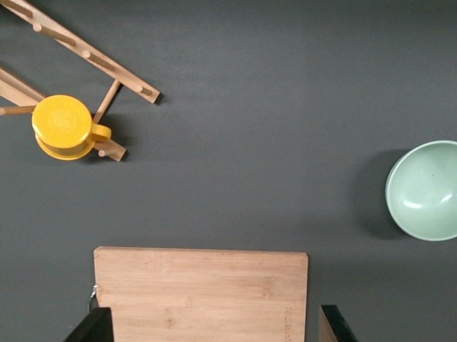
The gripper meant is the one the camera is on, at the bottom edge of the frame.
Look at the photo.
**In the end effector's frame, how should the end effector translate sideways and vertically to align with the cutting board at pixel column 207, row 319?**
left by 4.2 centimeters, then down by 16.9 centimeters

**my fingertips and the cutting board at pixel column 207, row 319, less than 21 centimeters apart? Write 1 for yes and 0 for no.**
0

